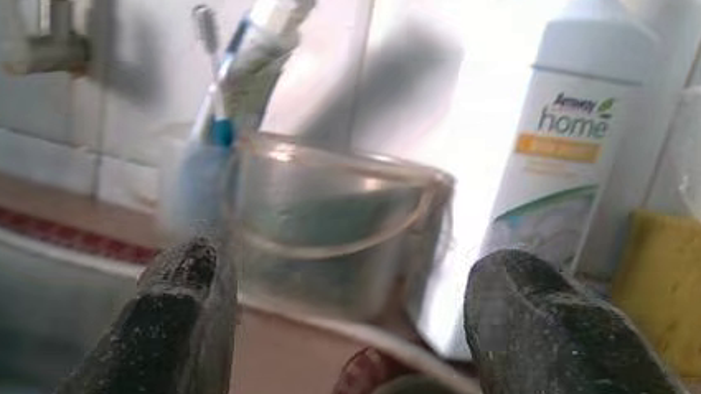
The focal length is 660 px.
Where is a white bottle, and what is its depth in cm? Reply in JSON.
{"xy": [553, 73], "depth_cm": 31.3}
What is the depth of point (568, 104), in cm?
32.0
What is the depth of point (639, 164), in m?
0.405
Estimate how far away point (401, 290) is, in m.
0.391
